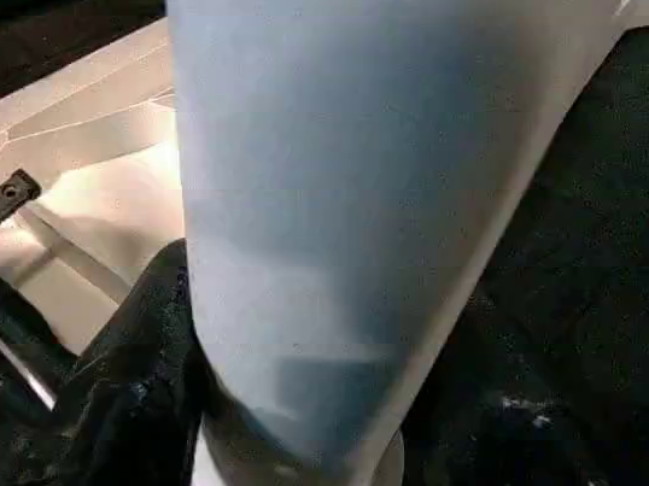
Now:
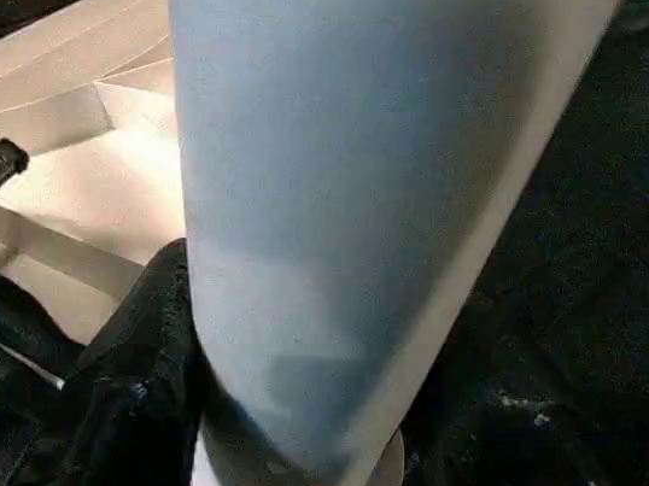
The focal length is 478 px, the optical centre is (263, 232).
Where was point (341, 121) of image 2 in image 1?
moved
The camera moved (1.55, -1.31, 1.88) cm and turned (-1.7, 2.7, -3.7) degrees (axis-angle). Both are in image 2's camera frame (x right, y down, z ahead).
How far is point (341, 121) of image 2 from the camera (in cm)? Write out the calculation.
In image 1: it moved, so can't triangulate
Depth by eye ≈ 4.3 cm
